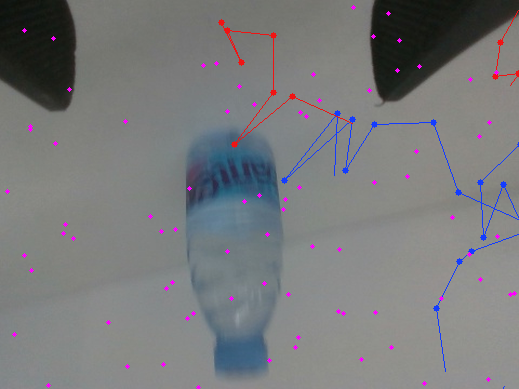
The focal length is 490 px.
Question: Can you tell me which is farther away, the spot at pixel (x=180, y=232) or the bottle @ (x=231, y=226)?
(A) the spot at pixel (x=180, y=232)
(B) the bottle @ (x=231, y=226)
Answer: (A)

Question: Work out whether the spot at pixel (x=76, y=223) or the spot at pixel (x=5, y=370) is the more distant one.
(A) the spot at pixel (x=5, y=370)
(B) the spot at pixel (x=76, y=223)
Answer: (A)

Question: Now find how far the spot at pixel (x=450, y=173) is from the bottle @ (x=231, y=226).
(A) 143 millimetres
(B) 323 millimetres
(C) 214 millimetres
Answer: (C)

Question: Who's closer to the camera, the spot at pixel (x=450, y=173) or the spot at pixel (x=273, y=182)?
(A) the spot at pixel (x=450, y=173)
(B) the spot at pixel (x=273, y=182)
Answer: (B)

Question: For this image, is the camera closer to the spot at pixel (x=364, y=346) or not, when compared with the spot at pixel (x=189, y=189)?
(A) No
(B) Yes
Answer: (A)

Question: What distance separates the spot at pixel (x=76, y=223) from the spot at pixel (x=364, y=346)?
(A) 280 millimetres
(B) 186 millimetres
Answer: (A)

